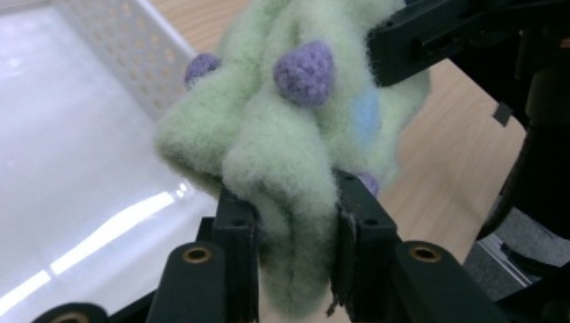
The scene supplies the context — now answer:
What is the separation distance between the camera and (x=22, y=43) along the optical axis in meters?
0.255

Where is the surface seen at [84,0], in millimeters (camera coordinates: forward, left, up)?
(250, 146, 117)

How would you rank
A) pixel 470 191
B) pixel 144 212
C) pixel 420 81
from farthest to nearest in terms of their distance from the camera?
pixel 470 191 > pixel 144 212 > pixel 420 81

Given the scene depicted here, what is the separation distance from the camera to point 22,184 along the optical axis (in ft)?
0.674

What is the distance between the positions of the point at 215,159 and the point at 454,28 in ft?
0.286

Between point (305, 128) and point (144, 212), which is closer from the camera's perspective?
point (305, 128)

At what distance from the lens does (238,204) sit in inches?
3.30

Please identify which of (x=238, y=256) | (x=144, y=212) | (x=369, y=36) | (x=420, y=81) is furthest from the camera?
(x=144, y=212)

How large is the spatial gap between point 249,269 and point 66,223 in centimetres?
18.1

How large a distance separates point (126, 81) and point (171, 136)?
0.656 ft

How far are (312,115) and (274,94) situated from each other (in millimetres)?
11

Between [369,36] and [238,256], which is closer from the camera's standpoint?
[238,256]

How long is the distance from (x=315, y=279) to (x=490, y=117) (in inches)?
18.73

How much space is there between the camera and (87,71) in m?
0.266

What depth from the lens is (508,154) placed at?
1.474 ft

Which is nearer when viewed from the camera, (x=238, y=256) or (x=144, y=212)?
(x=238, y=256)

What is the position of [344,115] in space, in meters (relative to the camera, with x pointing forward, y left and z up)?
(0.096, -0.016, 0.012)

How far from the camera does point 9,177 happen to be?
204 mm

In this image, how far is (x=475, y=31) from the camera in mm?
129

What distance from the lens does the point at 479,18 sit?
0.420 ft

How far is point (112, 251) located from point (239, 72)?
16.5cm

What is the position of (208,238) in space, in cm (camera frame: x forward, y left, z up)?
(8.5, 1.9, -1.9)

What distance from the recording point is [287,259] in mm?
90
